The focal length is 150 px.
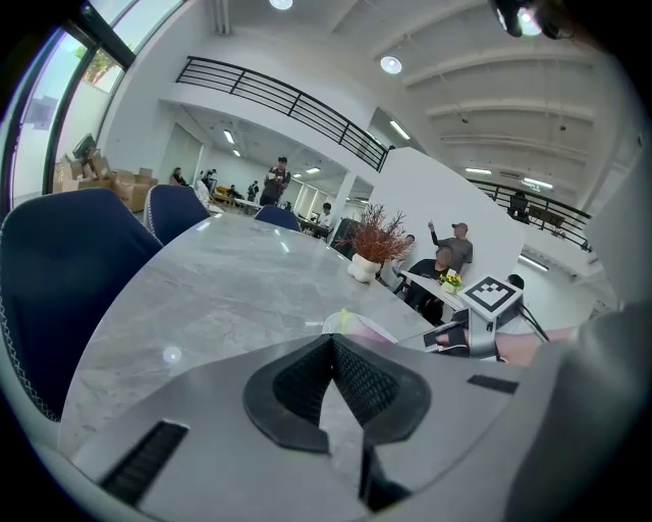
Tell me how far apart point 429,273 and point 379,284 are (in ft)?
5.031

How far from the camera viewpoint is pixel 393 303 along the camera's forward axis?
18.57 inches

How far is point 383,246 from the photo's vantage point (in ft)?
1.541

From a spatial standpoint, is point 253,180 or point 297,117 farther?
point 253,180

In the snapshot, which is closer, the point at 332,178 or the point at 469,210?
the point at 469,210

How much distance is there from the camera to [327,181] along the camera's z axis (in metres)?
5.191

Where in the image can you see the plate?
[379, 329]

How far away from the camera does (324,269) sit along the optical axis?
1.696 feet

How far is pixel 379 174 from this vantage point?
414.7 centimetres

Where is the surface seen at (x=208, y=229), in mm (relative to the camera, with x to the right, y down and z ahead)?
(-385, -97, 418)

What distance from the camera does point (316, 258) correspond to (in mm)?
598

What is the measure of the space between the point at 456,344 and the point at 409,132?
663.1 cm

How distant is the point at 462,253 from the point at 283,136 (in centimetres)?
441.1

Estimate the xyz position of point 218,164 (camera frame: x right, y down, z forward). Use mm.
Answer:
(-4173, -3629, 4589)

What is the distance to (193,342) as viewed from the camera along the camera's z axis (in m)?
0.124

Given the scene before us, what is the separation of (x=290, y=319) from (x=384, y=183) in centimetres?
456.6

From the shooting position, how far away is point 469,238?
2.079m

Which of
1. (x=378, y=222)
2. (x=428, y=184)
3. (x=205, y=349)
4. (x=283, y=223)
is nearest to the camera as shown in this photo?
(x=205, y=349)
